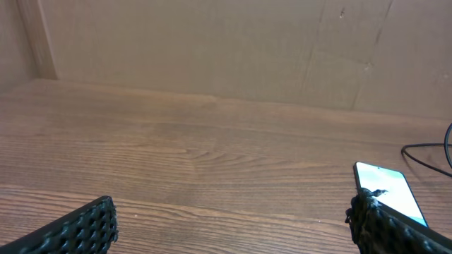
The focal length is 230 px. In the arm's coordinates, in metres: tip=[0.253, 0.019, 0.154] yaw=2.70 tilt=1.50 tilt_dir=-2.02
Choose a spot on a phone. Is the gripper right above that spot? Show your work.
Phone: at (376, 177)
Where the gripper would land: below the picture
Error right in the picture ~ 0.258 m
Error up in the picture ~ 0.212 m
Picture right, in the arm's axes = (cos(yaw), sin(yaw)) = (cos(2.70), sin(2.70)) = (-0.904, 0.427)
Picture up, in the arm's axes = (-sin(yaw), cos(yaw)) = (-0.427, -0.904)
Move = error right * picture right + error up * picture up = 0.258 * (-0.904, 0.427) + 0.212 * (-0.427, -0.904) = (-0.324, -0.081) m
Target = tip + move = (0.253, 0.019) + (-0.324, -0.081) = (-0.071, -0.062) m
Length of the move = sqrt((-0.324)**2 + (-0.081)**2) = 0.334 m
Lined up (within 0.02 m)? 0.334 >= 0.02, so no
